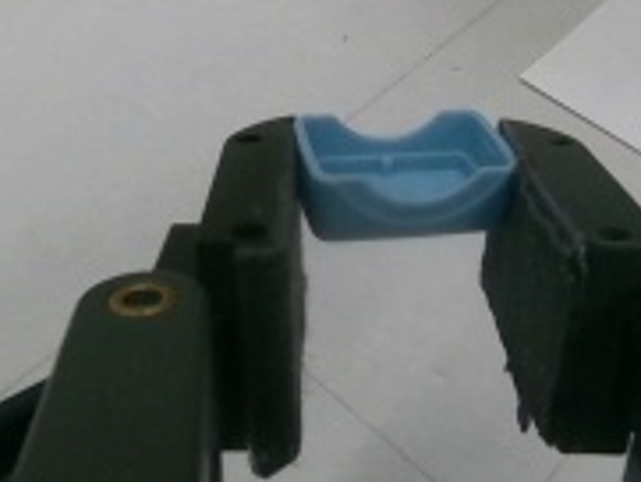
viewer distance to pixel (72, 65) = 21.3 cm.
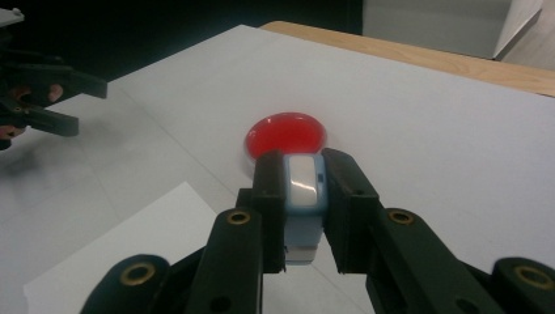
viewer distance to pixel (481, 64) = 38.9 cm.
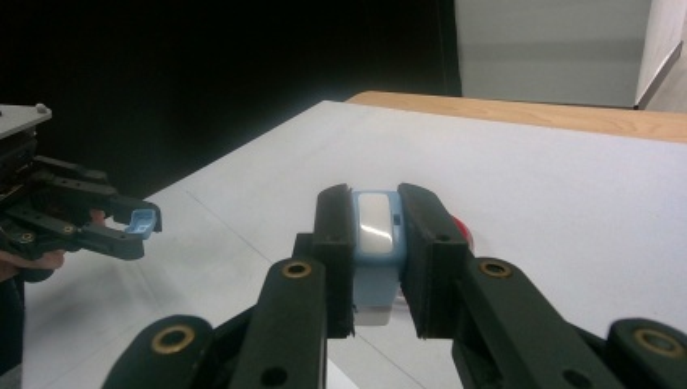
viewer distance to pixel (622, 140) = 31.7 cm.
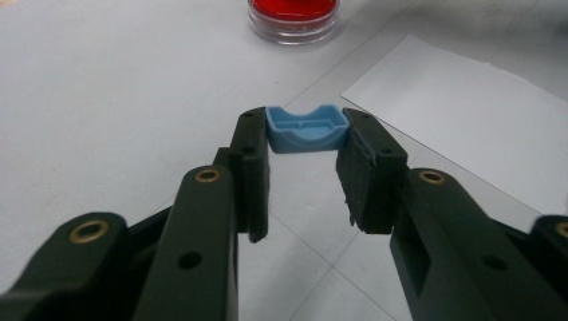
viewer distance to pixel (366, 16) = 27.8 cm.
